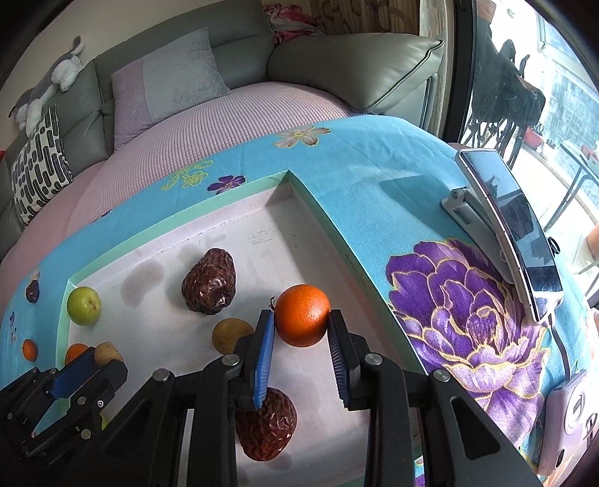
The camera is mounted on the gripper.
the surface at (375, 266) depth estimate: 6.4 in
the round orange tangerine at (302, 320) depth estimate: 4.5 in
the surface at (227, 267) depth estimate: 6.2 in
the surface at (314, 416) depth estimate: 4.4 in
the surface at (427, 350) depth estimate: 4.8 in
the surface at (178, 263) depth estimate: 7.6 in
